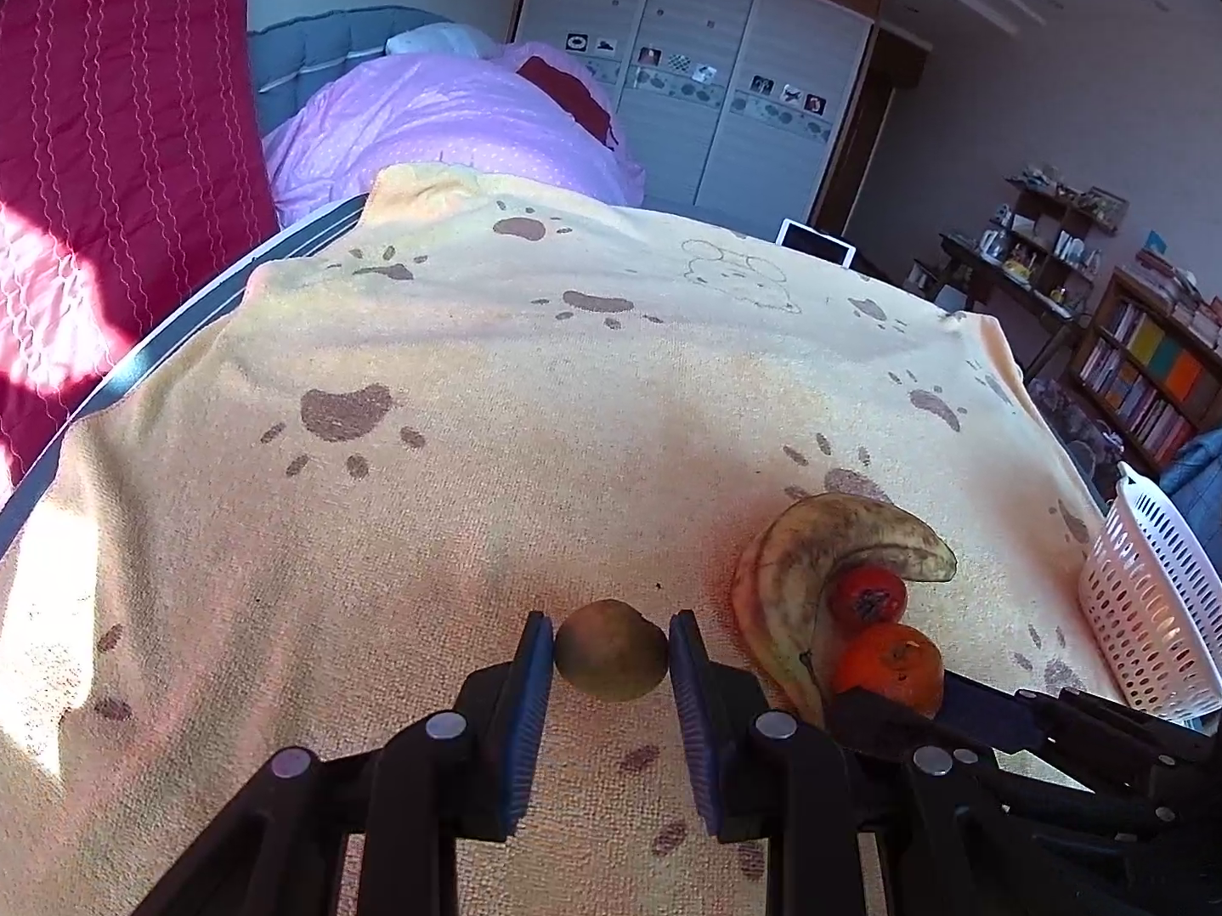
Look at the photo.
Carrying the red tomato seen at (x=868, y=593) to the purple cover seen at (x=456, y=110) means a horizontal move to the left in the frame.
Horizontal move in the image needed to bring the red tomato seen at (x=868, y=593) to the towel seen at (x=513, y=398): left.
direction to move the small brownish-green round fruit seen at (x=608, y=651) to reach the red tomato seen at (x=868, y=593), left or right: right
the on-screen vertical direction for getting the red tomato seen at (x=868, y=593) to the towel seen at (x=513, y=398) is up
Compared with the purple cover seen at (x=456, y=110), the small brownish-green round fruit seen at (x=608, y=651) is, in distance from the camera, closer.
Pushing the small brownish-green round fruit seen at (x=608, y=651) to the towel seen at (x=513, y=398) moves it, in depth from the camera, farther
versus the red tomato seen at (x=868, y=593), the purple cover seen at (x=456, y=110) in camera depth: farther
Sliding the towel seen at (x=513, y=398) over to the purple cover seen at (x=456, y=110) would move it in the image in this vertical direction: up.
